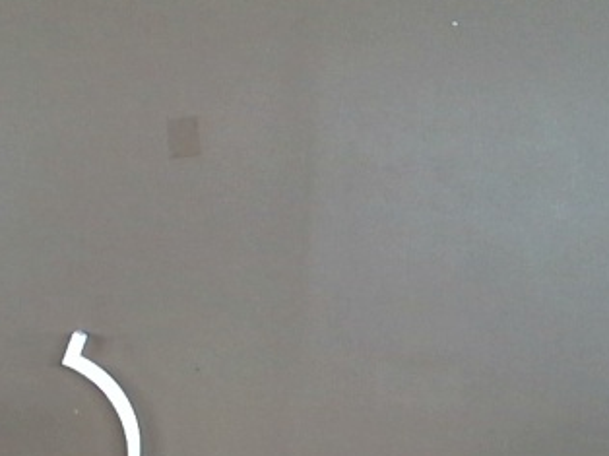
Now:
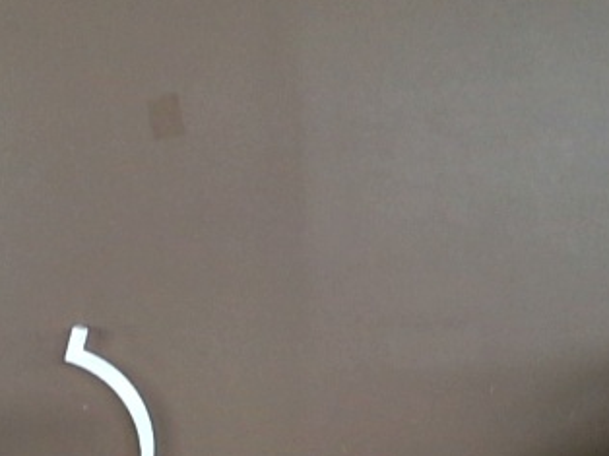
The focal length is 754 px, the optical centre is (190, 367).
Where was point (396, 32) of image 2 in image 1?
[412, 79]
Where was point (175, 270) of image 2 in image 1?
[178, 286]
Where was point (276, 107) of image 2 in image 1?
[291, 138]
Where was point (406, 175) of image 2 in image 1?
[409, 216]
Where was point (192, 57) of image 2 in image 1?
[215, 81]
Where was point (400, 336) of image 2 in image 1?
[389, 370]
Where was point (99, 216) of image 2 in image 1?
[110, 225]
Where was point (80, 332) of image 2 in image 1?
[79, 338]
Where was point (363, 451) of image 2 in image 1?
out of view
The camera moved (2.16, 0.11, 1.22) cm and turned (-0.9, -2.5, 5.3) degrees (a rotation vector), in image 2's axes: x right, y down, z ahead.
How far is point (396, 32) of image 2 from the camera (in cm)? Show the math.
Same point in image 1: (412, 79)
Lens distortion: small
Corrected for the turn = (412, 79) rotated by (0.9, 2.5, -5.3) degrees = (421, 40)
Parallax in x = 421 − 396 = 25 px
Pixels from centre = 421 − 190 = 231 px
Depth = (focal length × move right − pixels from centre × move ahead) / parallax = (754 × 2.16 − 231 × 1.22) / 25 = (1628.64 − 281.82) / 25 = 1346.82 / 25 = 53.9 cm
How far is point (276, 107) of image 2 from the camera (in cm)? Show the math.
Same point in image 1: (291, 138)
Lens distortion: small
Corrected for the turn = (291, 138) rotated by (0.9, 2.5, -5.3) degrees = (303, 114)
Parallax in x = 303 − 276 = 27 px
Pixels from centre = 303 − 190 = 113 px
Depth = (focal length × move right − pixels from centre × move ahead) / parallax = (754 × 2.16 − 113 × 1.22) / 27 = (1628.64 − 137.86) / 27 = 1490.78 / 27 = 55.2 cm
